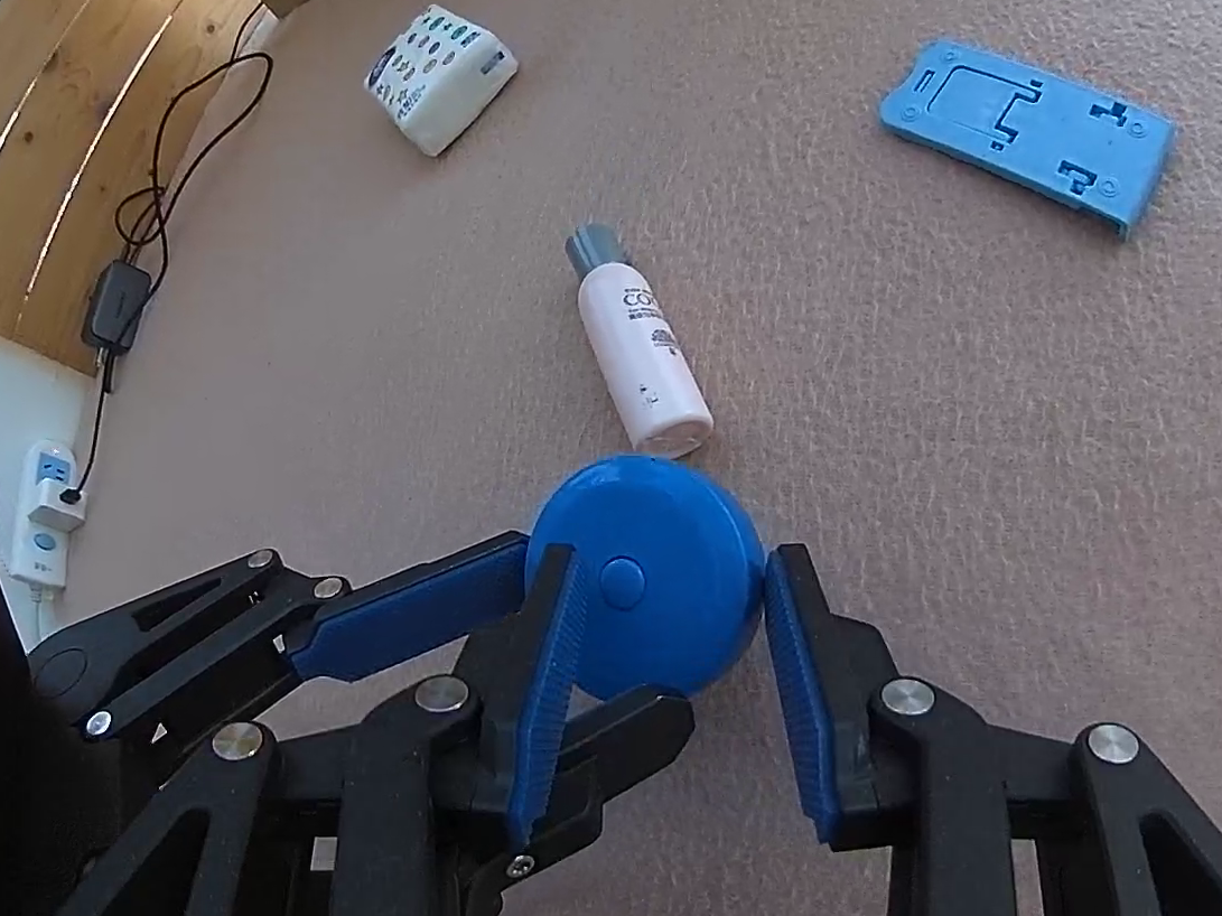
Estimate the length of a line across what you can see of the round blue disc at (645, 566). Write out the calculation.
Real size ~ 4.1 cm
Opposite edges: (593, 465), (706, 684)
Apparent size = sqrt((706 - 593)**2 + (684 - 465)**2) = 246 px
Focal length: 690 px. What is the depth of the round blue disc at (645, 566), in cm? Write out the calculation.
Distance = focal length * real size / apparent size = 690 * 4.1 / 246 = 11.5 cm
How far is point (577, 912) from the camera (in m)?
0.142
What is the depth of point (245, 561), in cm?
12.5
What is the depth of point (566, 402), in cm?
19.5
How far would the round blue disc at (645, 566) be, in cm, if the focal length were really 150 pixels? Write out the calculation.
Distance = focal length * real size / apparent size = 150 * 4.1 / 246 = 2.5 cm
